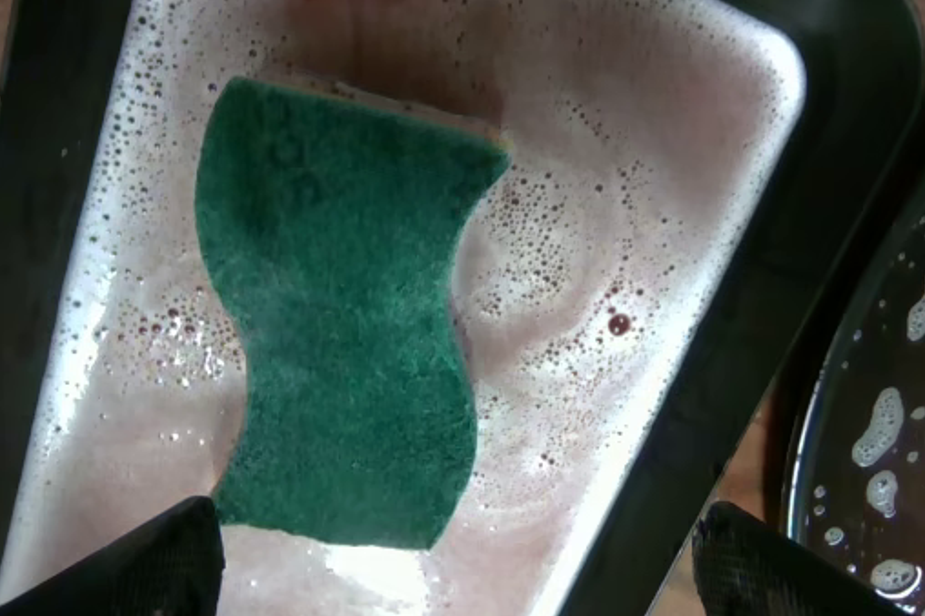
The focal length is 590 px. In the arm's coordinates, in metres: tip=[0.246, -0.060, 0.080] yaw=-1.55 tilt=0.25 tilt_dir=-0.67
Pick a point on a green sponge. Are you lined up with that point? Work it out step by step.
Green sponge: at (343, 184)
Going straight down, the gripper lands at: (415, 386)
Gap right in the image ≈ -0.017 m
Gap up in the image ≈ 0.052 m
Image right, in the arm's axes = (cos(yaw), sin(yaw)) = (cos(-1.55), sin(-1.55)) = (0.021, -1.000)
Image up, in the arm's axes = (-sin(yaw), cos(yaw)) = (1.000, 0.021)
Move = gap right * image right + gap up * image up = -0.017 * (0.021, -1.000) + 0.052 * (1.000, 0.021) = (0.052, 0.018) m
Goal = tip + move = (0.246, -0.060) + (0.052, 0.018) = (0.298, -0.042) m
Length of the move = sqrt(0.052^2 + 0.018^2) = 0.055 m
Lined up (within 0.02 m)? 0.055 >= 0.02, so no
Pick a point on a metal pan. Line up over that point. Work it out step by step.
Metal pan: at (650, 92)
Going straight down, the gripper lands at: (415, 386)
Gap right in the image ≈ 0.071 m
Gap up in the image ≈ 0.078 m
Image right, in the arm's axes = (cos(yaw), sin(yaw)) = (cos(-1.55), sin(-1.55)) = (0.021, -1.000)
Image up, in the arm's axes = (-sin(yaw), cos(yaw)) = (1.000, 0.021)
Move = gap right * image right + gap up * image up = 0.071 * (0.021, -1.000) + 0.078 * (1.000, 0.021) = (0.079, -0.069) m
Goal = tip + move = (0.246, -0.060) + (0.079, -0.069) = (0.325, -0.129) m
Length of the move = sqrt(0.079^2 + (-0.069)^2) = 0.105 m
Lined up before the move (within 0.02 m)? 0.105 >= 0.02, so no
